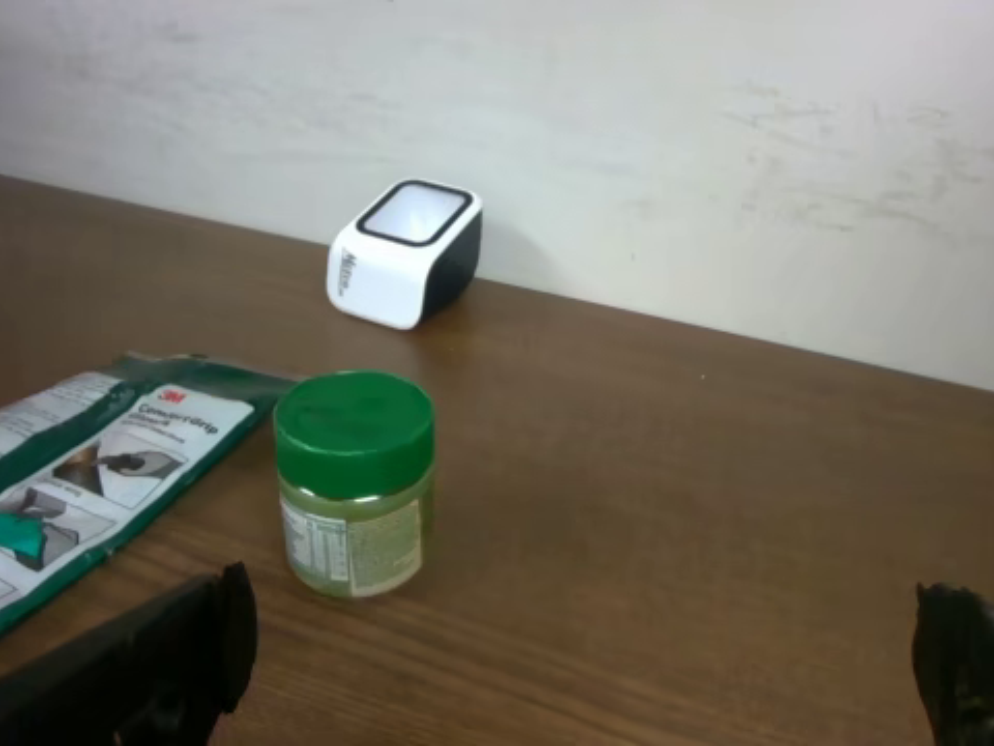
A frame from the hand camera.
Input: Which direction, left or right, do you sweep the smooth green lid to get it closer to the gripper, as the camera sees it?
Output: right
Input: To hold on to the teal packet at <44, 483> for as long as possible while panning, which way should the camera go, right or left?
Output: left
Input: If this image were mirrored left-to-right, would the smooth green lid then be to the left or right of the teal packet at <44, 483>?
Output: left
